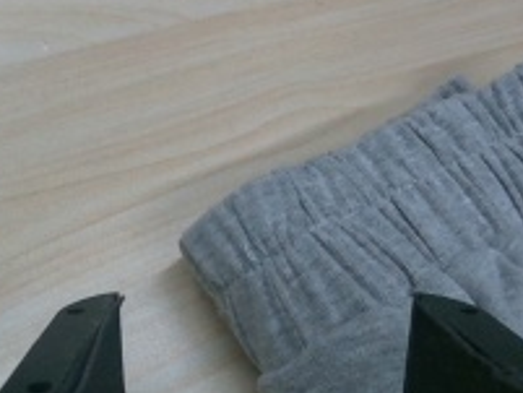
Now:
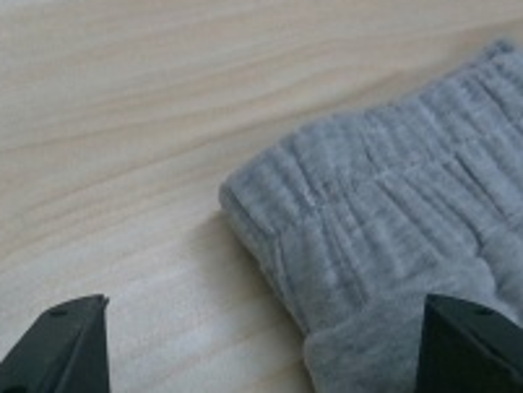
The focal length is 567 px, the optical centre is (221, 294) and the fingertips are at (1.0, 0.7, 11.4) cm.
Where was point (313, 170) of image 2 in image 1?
[252, 227]
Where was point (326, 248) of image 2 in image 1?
[267, 299]
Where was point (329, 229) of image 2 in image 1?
[269, 281]
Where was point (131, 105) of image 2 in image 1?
[107, 154]
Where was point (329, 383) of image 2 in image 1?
out of view
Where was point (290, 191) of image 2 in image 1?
[233, 247]
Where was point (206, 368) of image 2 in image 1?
out of view
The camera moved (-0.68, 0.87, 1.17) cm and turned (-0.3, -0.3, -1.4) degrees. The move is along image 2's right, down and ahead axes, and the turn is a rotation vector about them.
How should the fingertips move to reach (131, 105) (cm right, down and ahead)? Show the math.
Same point in image 1: (107, 154)
Lens distortion: small
With the camera's turn undone = (107, 154) rotated by (0.3, 0.3, 1.4) degrees = (113, 148)
Parallax in y = 148 - 105 = 43 px
Pixels from centre = 148 - 294 = -146 px
Depth = (focal length · move down - pixels from centre · move ahead) / parallax = (567 · 0.87 - (-146) · 1.17) / 43 = (493.29 - (-170.82)) / 43 = 664.11 / 43 = 15.4 cm
Right of the camera = (x - centre x) · depth / focal length = (131 - 221) · 15.4 / 567 = -2.4 cm
Down from the camera = (y - centre y) · depth / focal length = (105 - 294) · 15.4 / 567 = -5.1 cm
Offset = (right, down, depth) - fingertips = (-2.4, -5.1, 15.4) - (1.0, 0.7, 11.4) = (-3.4, -5.8, 4.0) cm
If I closed now, would that point be between the fingertips? no
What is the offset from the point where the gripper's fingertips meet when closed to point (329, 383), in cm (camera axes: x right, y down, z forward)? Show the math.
Same point in image 1: out of view, so can't triangulate
Depth ≈ 12.3 cm
Right of the camera = (x - centre x) · depth / focal length = (329 - 221) · 12.3 / 567 = 2.3 cm
Down from the camera = (y - centre y) · depth / focal length = (383 - 294) · 12.3 / 567 = 1.9 cm
Offset = (right, down, depth) - fingertips = (2.3, 1.9, 12.3) - (1.0, 0.7, 11.4) = (1.3, 1.2, 0.9) cm
If I closed now, would that point be between the fingertips? maybe
